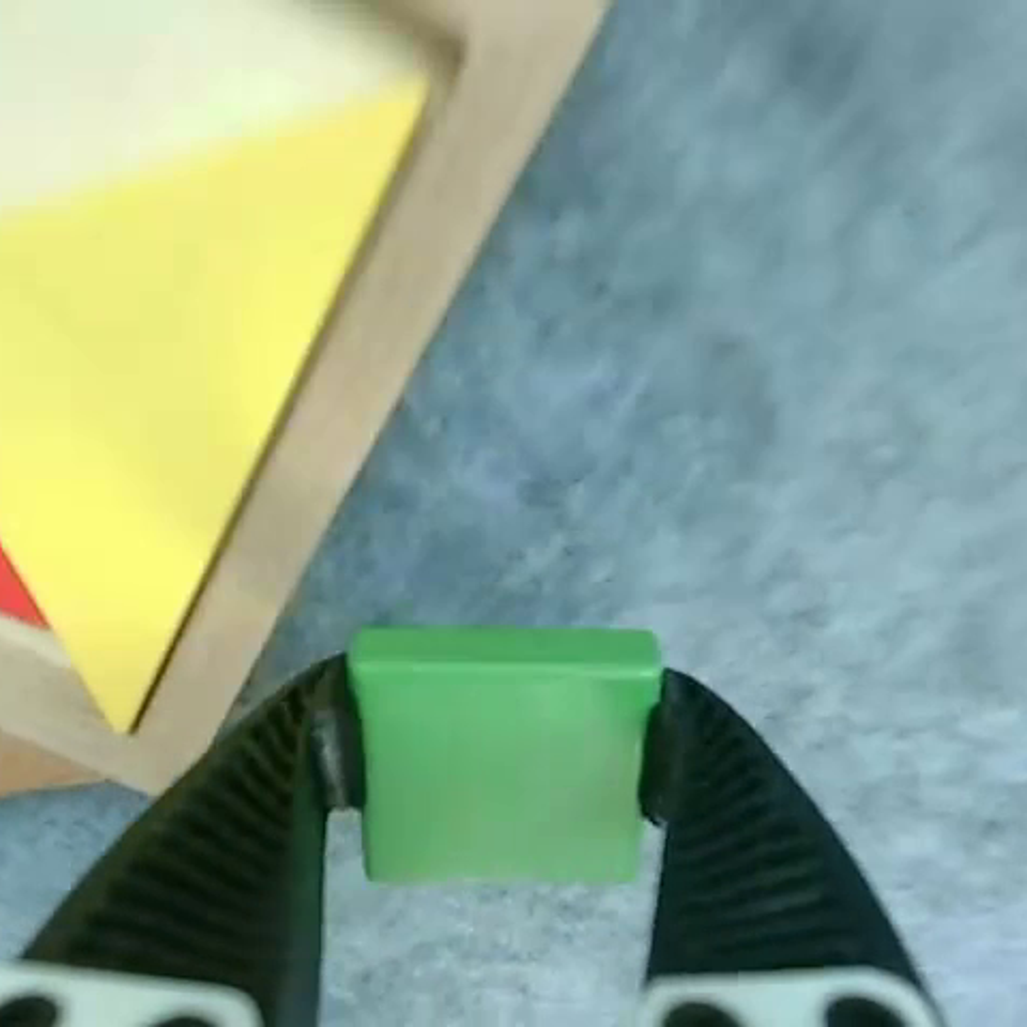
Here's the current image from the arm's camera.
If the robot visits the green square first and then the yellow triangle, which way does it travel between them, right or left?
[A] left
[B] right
A
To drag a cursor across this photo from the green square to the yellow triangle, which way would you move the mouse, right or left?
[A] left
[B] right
A
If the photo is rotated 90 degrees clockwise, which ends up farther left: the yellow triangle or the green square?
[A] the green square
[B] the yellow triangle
A
